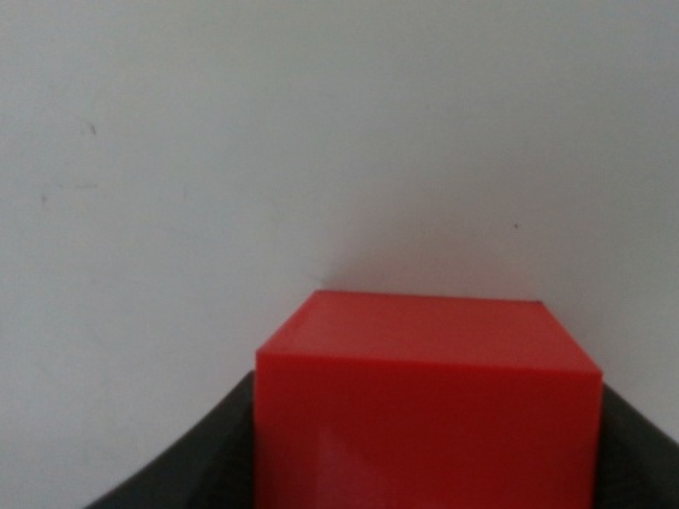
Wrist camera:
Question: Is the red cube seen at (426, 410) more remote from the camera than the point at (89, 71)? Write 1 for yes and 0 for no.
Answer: 0

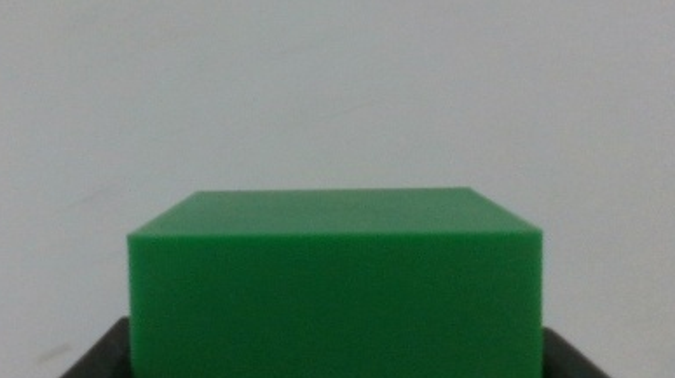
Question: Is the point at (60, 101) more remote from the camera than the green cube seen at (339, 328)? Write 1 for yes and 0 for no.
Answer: 1

